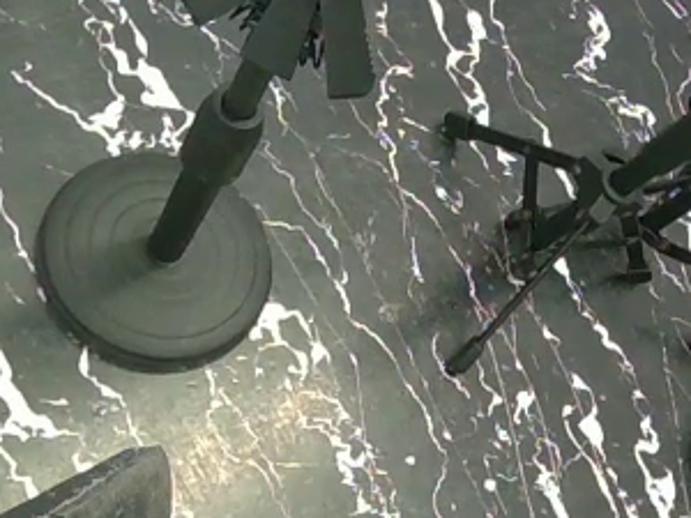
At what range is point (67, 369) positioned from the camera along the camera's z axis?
1.382ft

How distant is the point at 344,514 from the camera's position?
0.441m

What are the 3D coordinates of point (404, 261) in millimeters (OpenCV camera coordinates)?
(34, 2, 510)

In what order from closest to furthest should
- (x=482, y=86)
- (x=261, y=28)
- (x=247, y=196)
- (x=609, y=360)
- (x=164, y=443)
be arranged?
(x=261, y=28), (x=164, y=443), (x=247, y=196), (x=609, y=360), (x=482, y=86)

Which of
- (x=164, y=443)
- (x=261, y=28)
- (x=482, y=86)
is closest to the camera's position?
(x=261, y=28)

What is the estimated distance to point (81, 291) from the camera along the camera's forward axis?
0.427 m

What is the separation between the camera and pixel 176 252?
0.431 meters

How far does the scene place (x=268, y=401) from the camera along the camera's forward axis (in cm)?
45.0

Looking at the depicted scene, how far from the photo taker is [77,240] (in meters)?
0.437

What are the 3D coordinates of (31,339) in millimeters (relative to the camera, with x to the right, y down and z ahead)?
(-140, 37, 420)

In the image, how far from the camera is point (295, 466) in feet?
1.449

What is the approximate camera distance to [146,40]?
1.649ft

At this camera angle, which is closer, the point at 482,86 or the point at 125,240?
the point at 125,240

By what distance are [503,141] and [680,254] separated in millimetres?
138

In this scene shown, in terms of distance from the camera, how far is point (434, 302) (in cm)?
50.8

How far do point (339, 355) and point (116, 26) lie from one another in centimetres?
20.7

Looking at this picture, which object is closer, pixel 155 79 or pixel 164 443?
pixel 164 443

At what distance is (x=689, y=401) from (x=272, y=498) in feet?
0.927

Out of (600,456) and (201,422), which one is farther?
(600,456)

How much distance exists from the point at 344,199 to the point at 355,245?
2.8cm

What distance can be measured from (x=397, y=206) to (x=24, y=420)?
23.1 cm

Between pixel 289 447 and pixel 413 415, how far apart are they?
0.072 metres

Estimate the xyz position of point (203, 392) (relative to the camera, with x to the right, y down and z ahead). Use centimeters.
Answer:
(-6.7, 6.5, 44.0)
